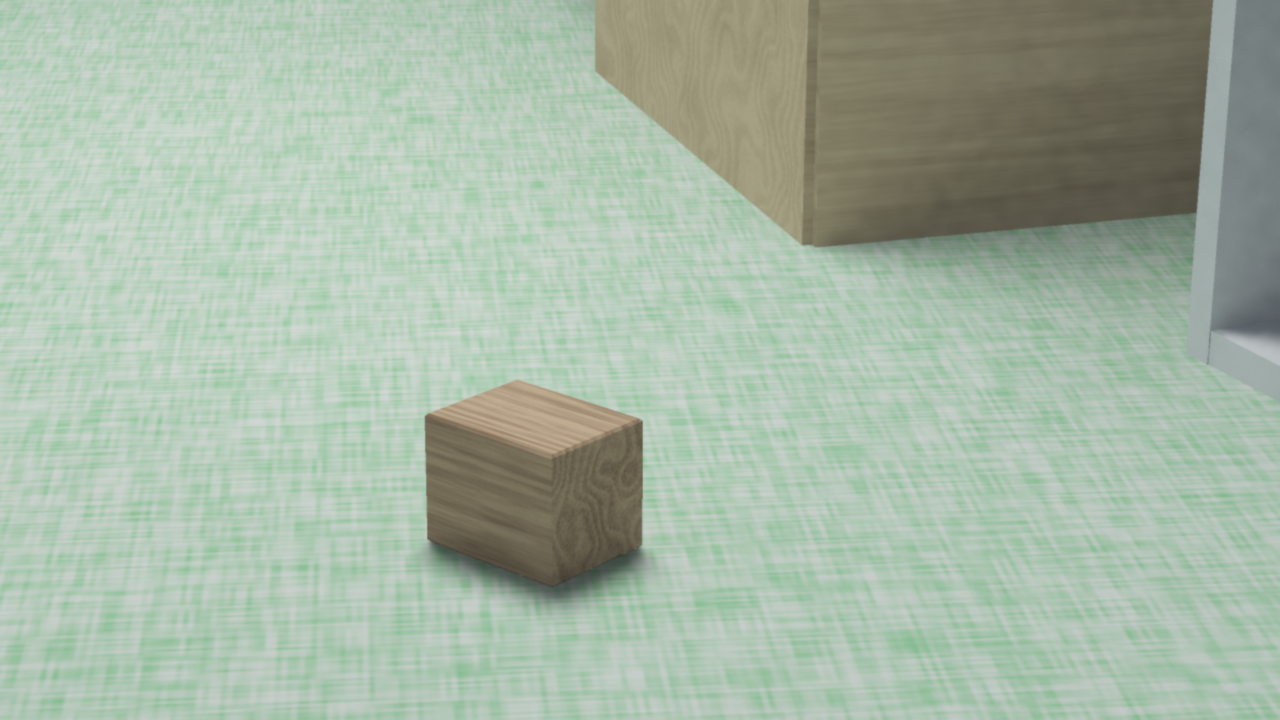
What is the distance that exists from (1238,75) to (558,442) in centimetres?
25.2

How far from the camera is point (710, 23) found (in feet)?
3.302

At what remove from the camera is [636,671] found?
0.635m

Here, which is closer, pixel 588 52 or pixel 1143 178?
pixel 1143 178

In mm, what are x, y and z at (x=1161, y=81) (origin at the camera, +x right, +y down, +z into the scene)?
(179, -96, 952)

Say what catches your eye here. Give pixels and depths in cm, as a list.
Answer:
- block (534, 481): 67.0 cm

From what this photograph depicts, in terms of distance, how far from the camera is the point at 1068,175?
953 mm

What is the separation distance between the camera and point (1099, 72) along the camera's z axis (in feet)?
3.096

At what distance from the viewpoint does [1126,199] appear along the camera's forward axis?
963 millimetres

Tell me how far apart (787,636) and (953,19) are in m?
0.330

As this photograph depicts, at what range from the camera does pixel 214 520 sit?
2.345 feet

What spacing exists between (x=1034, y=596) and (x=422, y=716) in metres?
0.158

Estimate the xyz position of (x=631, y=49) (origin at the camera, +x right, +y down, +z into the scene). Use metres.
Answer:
(-0.003, -0.124, 1.105)

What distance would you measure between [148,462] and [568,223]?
0.804 ft

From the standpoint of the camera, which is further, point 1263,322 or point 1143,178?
point 1143,178

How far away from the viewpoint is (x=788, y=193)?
0.944 m

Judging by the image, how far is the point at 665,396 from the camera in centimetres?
80.1

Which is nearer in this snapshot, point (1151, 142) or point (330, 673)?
point (330, 673)
